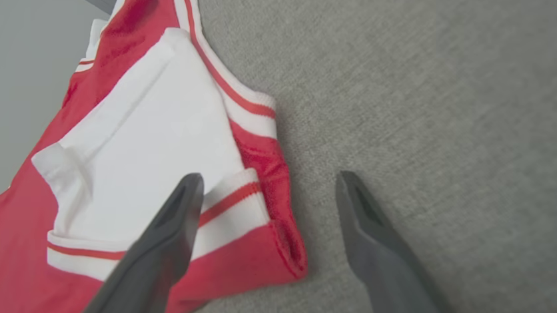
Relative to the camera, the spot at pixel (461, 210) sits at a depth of 7.2 cm.
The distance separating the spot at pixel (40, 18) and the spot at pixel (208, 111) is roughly 66.2 cm.
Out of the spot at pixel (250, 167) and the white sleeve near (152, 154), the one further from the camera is the white sleeve near (152, 154).
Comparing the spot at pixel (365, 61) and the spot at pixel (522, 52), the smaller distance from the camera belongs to the spot at pixel (522, 52).
